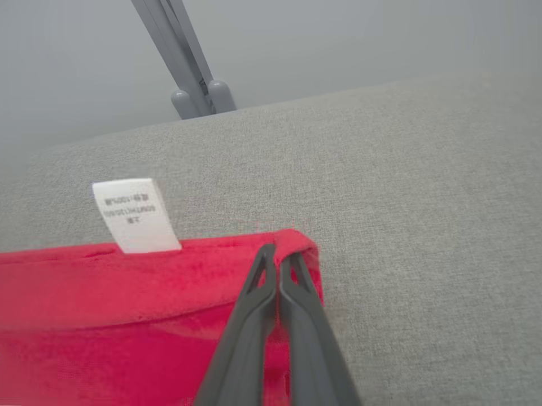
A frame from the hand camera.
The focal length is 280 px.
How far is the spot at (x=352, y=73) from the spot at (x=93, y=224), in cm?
47.3cm
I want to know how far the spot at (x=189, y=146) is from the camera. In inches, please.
10.2in
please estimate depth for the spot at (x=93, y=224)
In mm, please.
219mm
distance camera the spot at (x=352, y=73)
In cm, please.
50.6cm
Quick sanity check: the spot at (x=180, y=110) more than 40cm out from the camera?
yep
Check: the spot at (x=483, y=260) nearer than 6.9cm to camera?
nope
